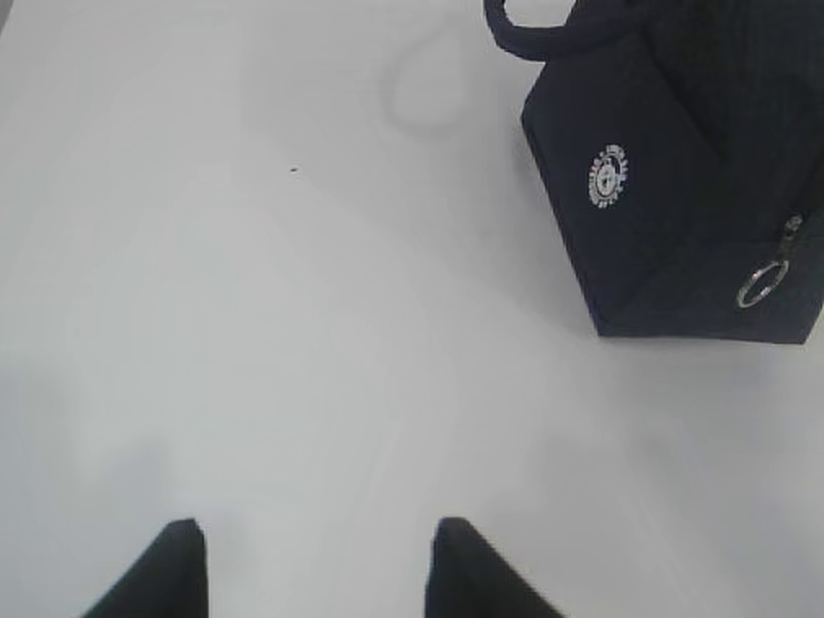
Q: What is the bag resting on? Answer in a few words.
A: A white, smooth surface
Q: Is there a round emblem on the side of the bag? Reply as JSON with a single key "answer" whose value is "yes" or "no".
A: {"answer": "yes"}
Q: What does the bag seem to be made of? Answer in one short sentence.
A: It seems to be made of dark fabric.
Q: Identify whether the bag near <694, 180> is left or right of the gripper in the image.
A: right
